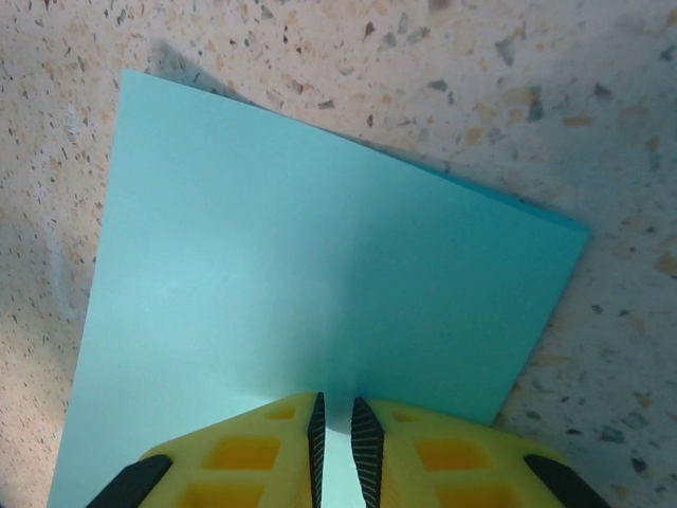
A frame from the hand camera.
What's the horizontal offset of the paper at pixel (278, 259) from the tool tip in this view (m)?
Left by 0.014 m.
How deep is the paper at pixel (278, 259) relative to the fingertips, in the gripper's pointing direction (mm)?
9 mm.
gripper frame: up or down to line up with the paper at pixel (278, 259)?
Up.
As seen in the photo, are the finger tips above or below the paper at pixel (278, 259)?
Below.
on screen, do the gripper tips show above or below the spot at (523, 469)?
Above.
